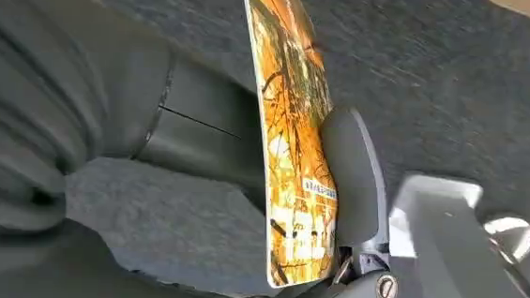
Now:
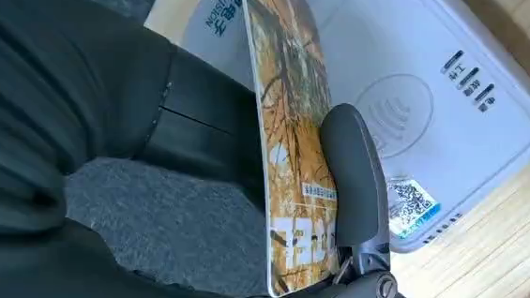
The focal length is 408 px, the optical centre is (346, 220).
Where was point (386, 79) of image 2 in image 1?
out of view
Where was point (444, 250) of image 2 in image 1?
out of view
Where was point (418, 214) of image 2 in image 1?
out of view
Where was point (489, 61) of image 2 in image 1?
out of view
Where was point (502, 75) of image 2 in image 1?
out of view
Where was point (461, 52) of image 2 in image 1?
out of view
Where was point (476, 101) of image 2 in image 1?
out of view
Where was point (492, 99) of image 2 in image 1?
out of view
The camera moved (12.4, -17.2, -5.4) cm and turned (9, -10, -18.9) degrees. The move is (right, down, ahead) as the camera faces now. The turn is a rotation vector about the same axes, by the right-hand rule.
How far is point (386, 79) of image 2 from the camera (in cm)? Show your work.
Same point in image 1: out of view, so can't triangulate
Depth ≈ 14.1 cm
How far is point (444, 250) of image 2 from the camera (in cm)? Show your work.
Same point in image 1: out of view, so can't triangulate
Depth ≈ 21.1 cm
